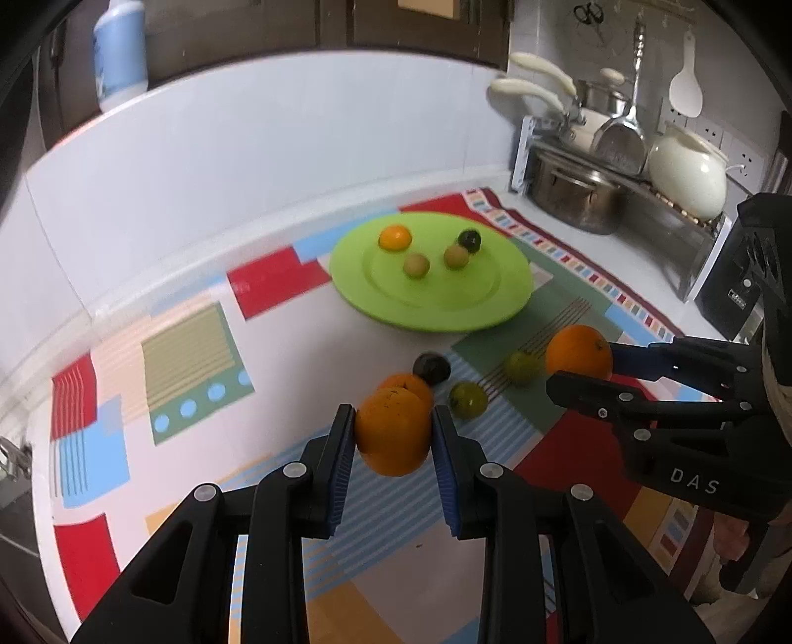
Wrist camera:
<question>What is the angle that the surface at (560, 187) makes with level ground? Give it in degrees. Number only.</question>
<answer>83</answer>
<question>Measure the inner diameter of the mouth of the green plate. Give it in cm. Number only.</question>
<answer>19.5</answer>
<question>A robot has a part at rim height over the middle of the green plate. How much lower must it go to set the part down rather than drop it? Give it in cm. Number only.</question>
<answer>1.5</answer>
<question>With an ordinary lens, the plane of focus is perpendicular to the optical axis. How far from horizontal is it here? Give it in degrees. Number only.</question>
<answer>45</answer>
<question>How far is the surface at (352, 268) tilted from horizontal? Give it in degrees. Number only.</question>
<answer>16</answer>
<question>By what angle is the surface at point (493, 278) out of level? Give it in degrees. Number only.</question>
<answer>15</answer>
